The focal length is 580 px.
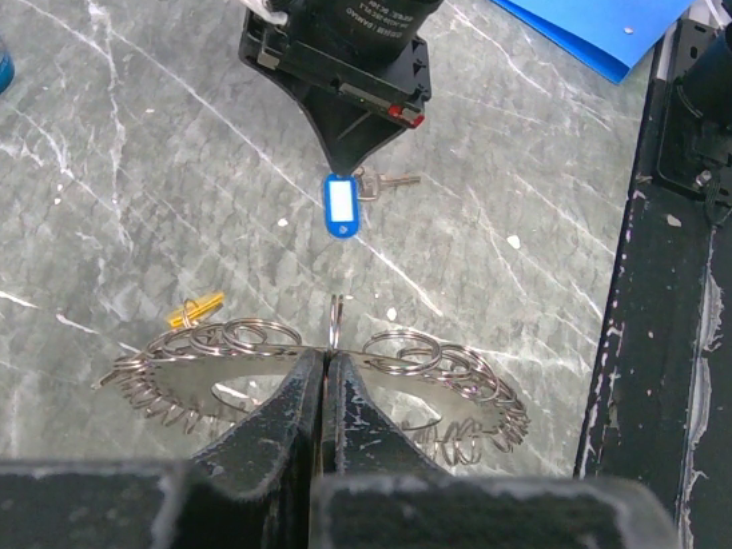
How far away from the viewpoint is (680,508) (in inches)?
13.07

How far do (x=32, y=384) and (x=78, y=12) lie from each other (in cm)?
29.6

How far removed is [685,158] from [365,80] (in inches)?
11.77

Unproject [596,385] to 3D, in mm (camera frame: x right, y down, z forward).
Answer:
(146, 71, 366)

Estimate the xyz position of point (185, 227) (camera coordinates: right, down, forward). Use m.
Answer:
(-0.117, -0.030, 0.373)

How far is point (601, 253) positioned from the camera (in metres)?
0.413

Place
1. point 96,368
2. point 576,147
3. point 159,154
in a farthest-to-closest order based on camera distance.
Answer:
point 576,147, point 159,154, point 96,368

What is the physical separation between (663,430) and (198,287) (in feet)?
0.987

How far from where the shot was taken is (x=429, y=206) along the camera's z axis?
0.409 m

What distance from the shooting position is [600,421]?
0.353 m

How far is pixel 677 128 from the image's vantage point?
46.6 cm

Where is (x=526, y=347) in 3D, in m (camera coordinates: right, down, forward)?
(0.103, 0.047, 0.370)

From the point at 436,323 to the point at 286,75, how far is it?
17.3 cm

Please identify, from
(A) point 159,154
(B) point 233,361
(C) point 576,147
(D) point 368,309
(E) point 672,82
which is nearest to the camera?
(B) point 233,361

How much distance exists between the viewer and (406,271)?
38.2 cm

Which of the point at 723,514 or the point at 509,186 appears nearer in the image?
the point at 723,514

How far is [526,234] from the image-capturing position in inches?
16.16

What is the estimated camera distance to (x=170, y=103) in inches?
16.44

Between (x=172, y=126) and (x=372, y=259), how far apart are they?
0.563ft

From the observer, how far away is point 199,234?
37.2 centimetres

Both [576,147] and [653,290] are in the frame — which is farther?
[576,147]

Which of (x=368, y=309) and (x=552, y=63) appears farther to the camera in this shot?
(x=552, y=63)

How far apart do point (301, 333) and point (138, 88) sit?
0.732 ft
